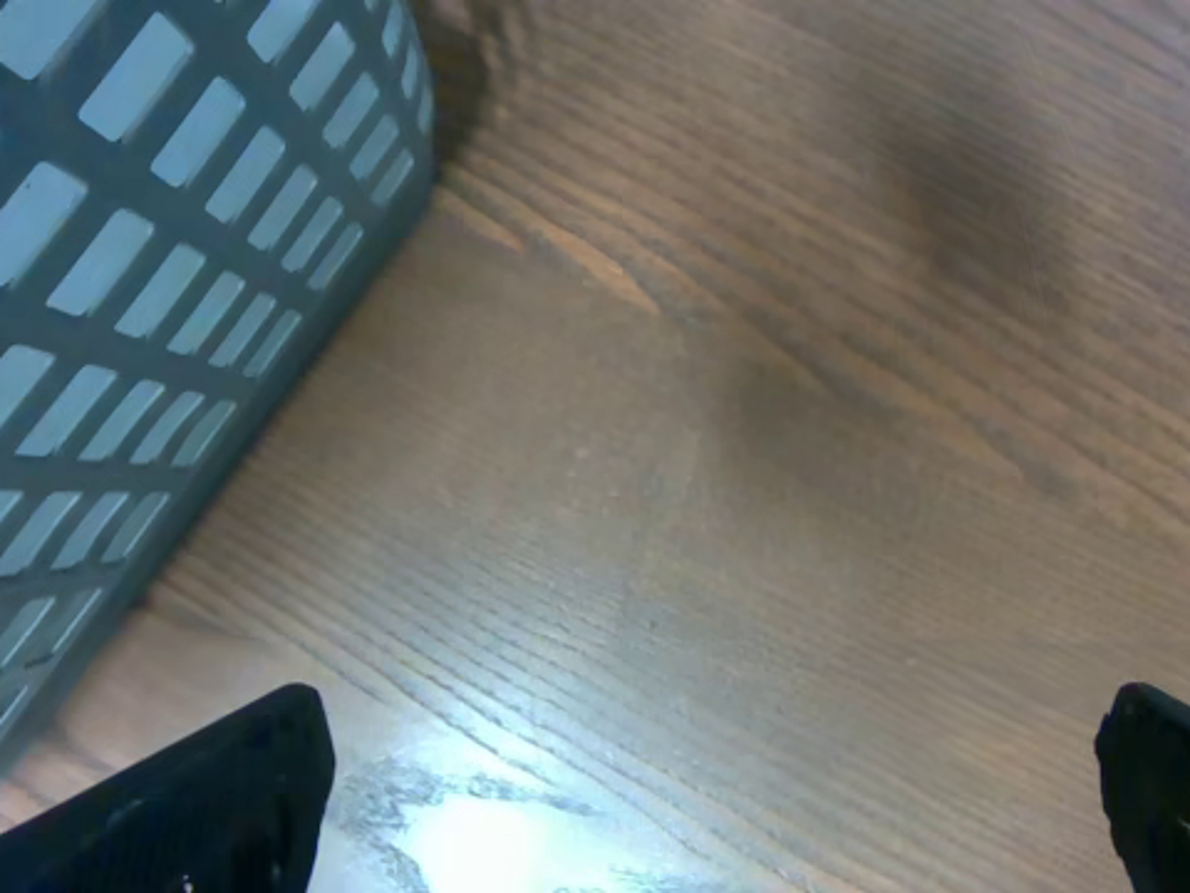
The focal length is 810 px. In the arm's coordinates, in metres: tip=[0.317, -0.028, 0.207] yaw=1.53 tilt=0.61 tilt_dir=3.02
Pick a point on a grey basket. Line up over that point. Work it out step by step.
Grey basket: at (169, 147)
Spot straight below the gripper: (672, 623)
Error right in the picture ~ -0.115 m
Error up in the picture ~ 0.111 m
Picture right, in the arm's axes = (cos(yaw), sin(yaw)) = (cos(1.53), sin(1.53)) = (0.041, 0.999)
Picture up, in the arm's axes = (-sin(yaw), cos(yaw)) = (-0.999, 0.041)
Move = error right * picture right + error up * picture up = -0.115 * (0.041, 0.999) + 0.111 * (-0.999, 0.041) = (-0.116, -0.110) m
Goal = tip + move = (0.317, -0.028) + (-0.116, -0.110) = (0.201, -0.138) m
Length of the move = sqrt((-0.116)**2 + (-0.110)**2) = 0.160 m
Lined up to begin with (within 0.02 m)? 0.160 >= 0.02, so no
